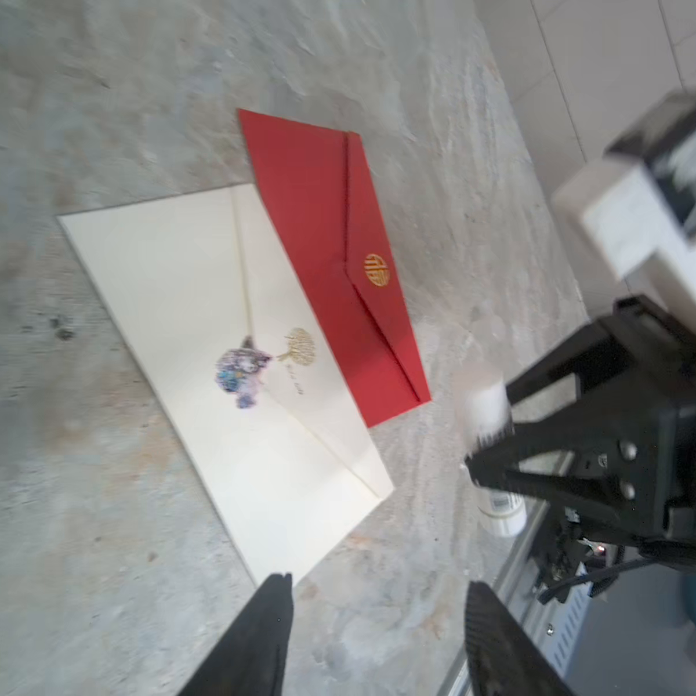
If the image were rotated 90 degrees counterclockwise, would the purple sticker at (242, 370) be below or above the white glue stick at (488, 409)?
Below.
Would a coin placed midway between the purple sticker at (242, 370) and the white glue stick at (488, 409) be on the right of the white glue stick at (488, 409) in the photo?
No.
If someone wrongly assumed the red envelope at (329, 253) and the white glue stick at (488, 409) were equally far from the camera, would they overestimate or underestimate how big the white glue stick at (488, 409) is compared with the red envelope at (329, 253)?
Overestimate.
